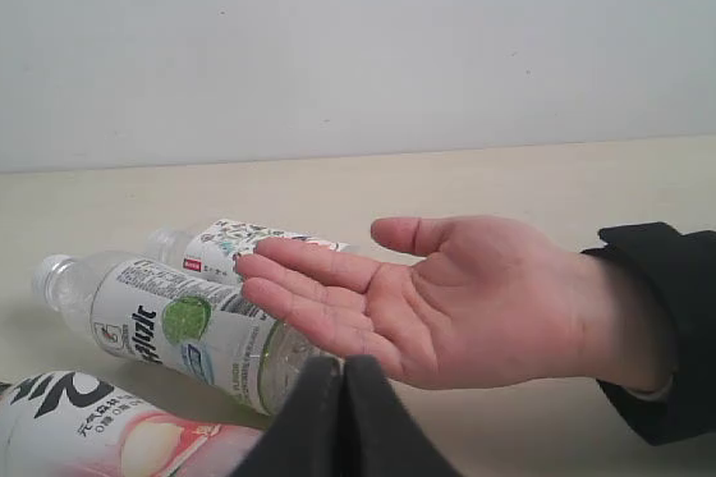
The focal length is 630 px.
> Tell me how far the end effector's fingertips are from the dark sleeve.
19 centimetres
